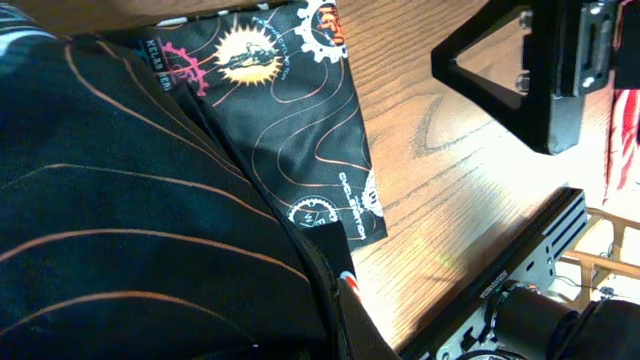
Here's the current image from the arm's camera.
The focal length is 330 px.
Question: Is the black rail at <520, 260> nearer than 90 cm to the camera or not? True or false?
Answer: True.

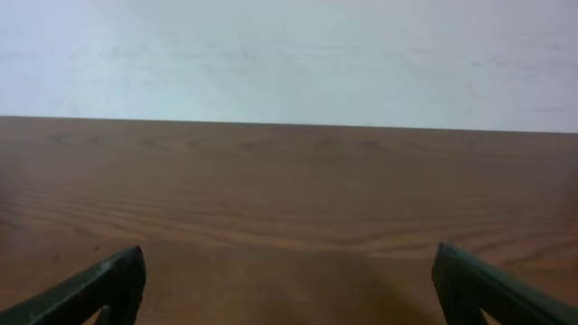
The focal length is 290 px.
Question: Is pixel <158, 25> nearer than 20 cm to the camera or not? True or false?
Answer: False.

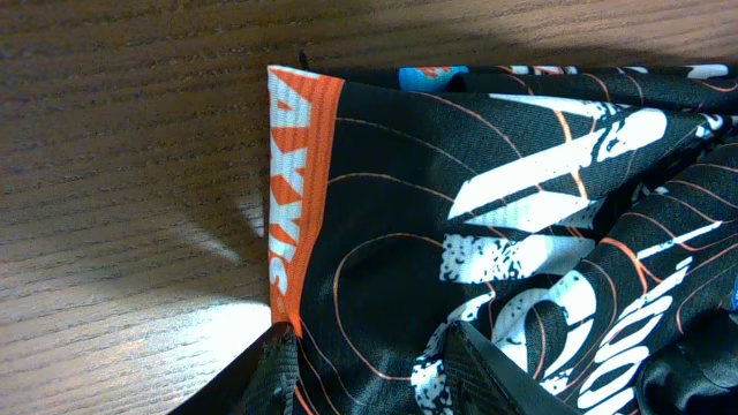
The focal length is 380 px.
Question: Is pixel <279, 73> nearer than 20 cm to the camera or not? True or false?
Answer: True.

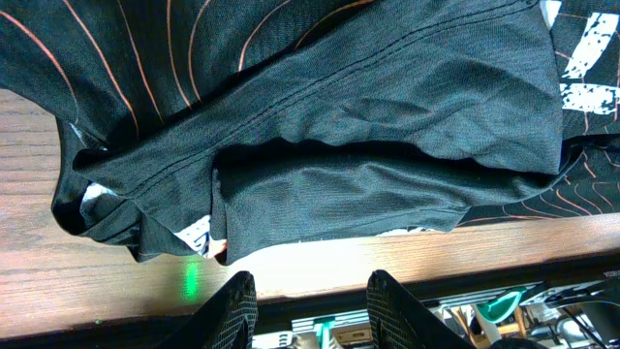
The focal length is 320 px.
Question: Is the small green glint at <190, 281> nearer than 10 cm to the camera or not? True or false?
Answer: False.

